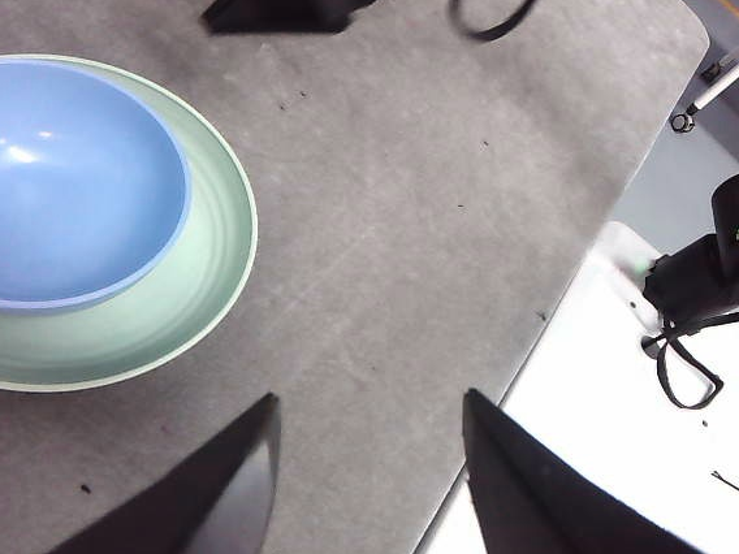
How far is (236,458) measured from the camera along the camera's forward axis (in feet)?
0.306

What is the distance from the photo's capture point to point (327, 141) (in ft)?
1.432

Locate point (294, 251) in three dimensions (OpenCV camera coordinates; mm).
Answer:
(-49, -17, 385)

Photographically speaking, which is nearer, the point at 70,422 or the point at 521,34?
the point at 70,422

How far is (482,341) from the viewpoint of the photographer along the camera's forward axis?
1.363 feet

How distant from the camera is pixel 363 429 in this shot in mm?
352

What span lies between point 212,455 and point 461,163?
1.392ft

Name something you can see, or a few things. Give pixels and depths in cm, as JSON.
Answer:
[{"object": "black stand", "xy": [716, 275], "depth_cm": 44.0}, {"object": "bowl", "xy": [57, 176], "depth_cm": 31.6}]

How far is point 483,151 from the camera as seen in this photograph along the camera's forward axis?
505 millimetres

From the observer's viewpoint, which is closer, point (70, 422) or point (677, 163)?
point (70, 422)

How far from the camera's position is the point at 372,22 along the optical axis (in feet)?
1.701

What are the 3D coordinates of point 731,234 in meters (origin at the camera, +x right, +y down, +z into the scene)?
(0.257, -0.030, 0.419)

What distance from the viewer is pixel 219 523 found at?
86 millimetres

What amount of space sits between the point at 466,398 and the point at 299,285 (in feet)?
0.854

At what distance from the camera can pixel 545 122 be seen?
560 millimetres

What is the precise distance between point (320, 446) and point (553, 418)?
17.0cm

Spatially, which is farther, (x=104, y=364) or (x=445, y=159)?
(x=445, y=159)

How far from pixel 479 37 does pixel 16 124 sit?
427 mm
